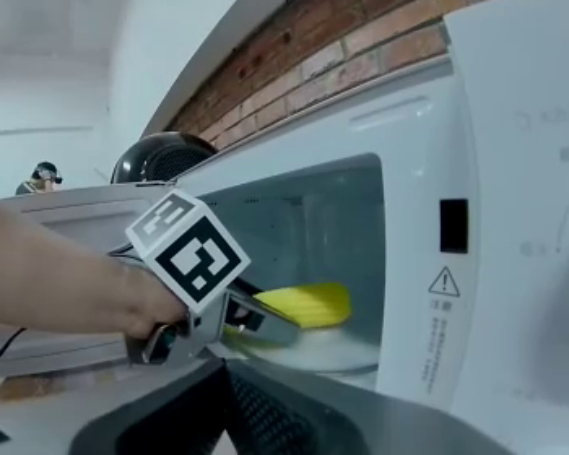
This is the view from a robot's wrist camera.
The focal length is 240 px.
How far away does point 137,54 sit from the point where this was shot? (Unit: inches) 39.9 in
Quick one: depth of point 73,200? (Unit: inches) 9.2 in
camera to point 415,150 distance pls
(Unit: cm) 10.0 cm
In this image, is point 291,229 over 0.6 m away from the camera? nope
